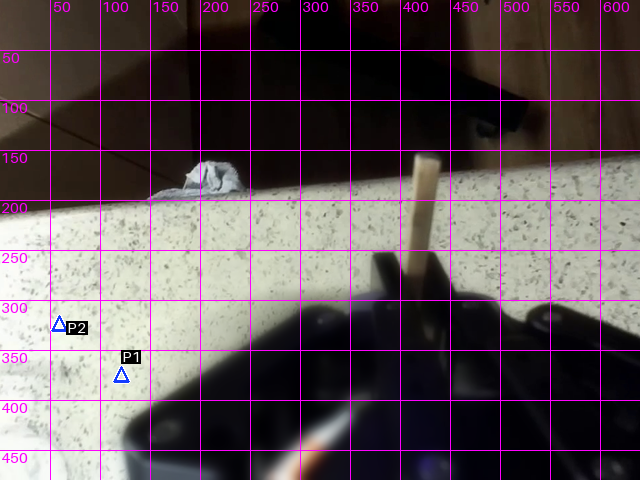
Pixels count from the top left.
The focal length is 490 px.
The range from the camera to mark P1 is thirty-five centimetres.
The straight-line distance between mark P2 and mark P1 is six centimetres.
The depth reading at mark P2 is thirty-six centimetres.
